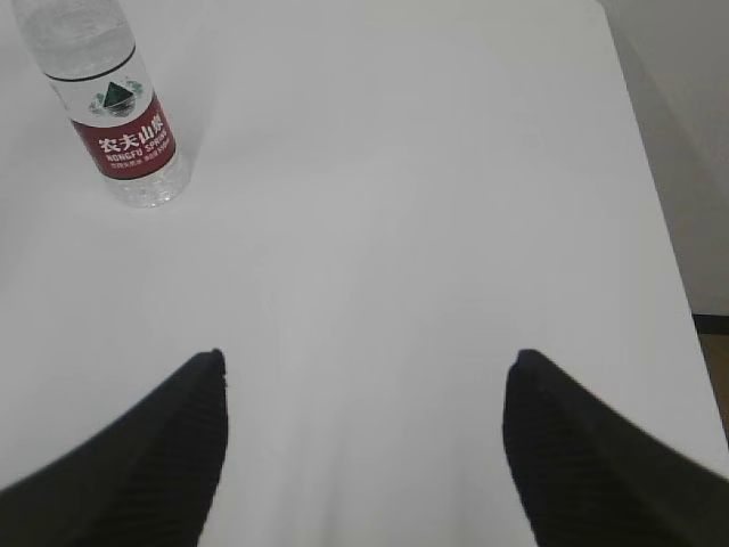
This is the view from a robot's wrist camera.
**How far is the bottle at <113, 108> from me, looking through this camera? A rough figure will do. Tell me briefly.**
The bottle at <113, 108> appears at a camera distance of 376mm.

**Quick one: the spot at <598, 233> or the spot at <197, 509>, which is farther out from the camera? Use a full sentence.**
In terms of distance to the camera, between the spot at <197, 509> and the spot at <598, 233> the larger belongs to the spot at <598, 233>.

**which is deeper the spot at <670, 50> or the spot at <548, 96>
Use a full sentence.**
Of the spot at <670, 50> and the spot at <548, 96>, the one sitting further away is the spot at <670, 50>.

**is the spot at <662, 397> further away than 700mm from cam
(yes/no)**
no

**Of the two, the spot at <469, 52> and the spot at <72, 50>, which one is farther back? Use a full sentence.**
Comparing the spot at <469, 52> with the spot at <72, 50>, the object at greater depth is the spot at <469, 52>.

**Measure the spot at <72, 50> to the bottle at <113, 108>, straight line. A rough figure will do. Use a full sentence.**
The real-world distance between the spot at <72, 50> and the bottle at <113, 108> is approximately 43mm.

